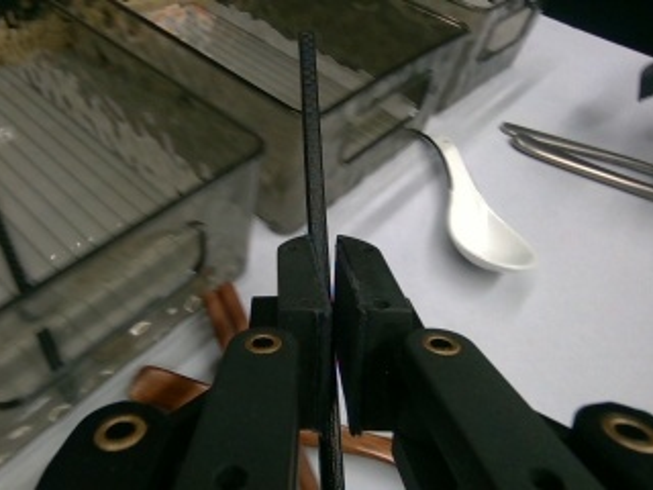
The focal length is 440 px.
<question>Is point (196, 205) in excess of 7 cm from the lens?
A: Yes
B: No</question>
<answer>A</answer>
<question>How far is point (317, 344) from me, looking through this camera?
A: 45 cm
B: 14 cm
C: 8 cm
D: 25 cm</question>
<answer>C</answer>
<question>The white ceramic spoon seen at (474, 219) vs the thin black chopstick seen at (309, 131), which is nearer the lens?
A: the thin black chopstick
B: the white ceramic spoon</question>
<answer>A</answer>
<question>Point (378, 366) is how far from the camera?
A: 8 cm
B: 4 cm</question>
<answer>A</answer>
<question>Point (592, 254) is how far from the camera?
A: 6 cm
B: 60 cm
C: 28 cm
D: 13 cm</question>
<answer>C</answer>
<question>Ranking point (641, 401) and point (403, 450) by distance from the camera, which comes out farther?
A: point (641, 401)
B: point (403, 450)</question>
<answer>A</answer>
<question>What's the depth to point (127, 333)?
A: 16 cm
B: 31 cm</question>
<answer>A</answer>
